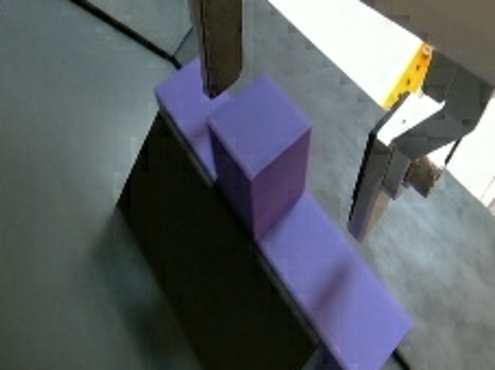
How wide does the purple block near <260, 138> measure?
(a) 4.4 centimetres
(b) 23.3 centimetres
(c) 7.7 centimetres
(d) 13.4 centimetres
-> (a)
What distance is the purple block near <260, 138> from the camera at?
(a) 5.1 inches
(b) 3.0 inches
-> (a)
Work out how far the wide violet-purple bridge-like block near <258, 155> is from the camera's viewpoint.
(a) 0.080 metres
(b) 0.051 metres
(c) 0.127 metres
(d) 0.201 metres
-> (c)
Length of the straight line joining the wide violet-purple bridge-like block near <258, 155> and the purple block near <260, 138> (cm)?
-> 0.6 centimetres
